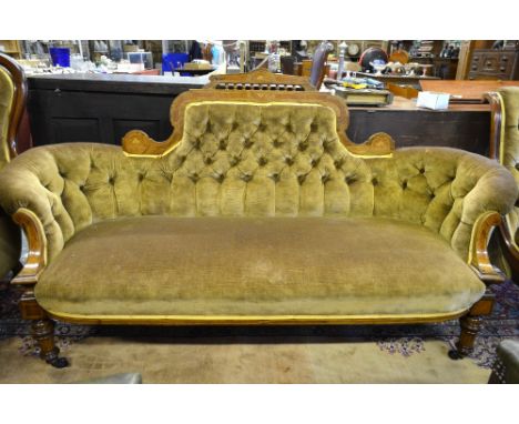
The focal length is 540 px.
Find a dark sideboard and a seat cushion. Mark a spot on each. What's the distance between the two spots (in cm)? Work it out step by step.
Dark sideboard: at (155, 98), depth ≈ 256.2 cm
Seat cushion: at (258, 270), depth ≈ 178.2 cm
Gap in the image plane ≈ 88.2 cm
Depth gap = 256.2 − 178.2 = 78.0 cm
Straight-line distance = √(gap in the image plane² + depth gap²) = √(88.2² + 78.0²) = 117.7 cm
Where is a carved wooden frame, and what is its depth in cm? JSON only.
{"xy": [251, 96], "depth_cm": 219.4}
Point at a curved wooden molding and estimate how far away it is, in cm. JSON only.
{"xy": [252, 320], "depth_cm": 179.8}
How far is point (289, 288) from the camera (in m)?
1.756
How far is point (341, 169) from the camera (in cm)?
223.8
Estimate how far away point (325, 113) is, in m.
2.207
